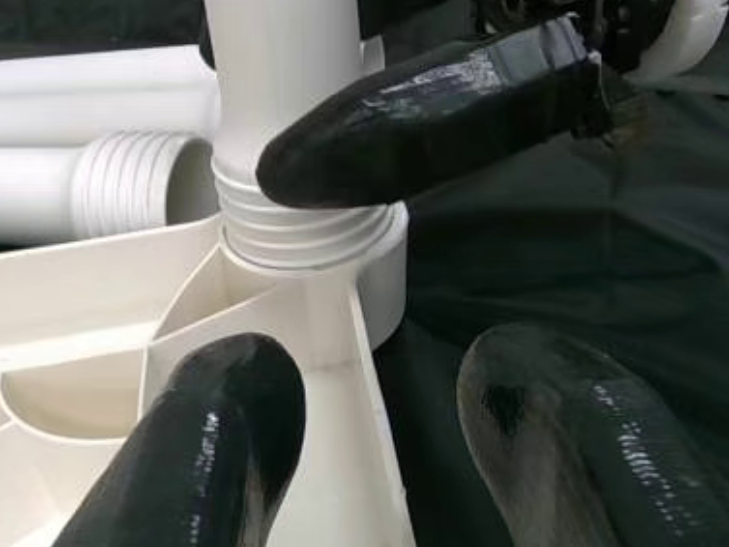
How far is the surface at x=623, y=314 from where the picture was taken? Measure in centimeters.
23.2 centimeters
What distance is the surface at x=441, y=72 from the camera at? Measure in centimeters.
16.1 centimeters
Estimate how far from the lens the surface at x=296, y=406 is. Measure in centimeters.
9.6 centimeters
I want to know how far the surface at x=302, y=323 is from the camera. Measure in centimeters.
20.7 centimeters
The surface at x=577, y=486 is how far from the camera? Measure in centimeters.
6.8 centimeters
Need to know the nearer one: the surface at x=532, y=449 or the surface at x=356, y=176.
The surface at x=532, y=449
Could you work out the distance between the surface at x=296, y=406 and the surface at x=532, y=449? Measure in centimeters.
3.0 centimeters
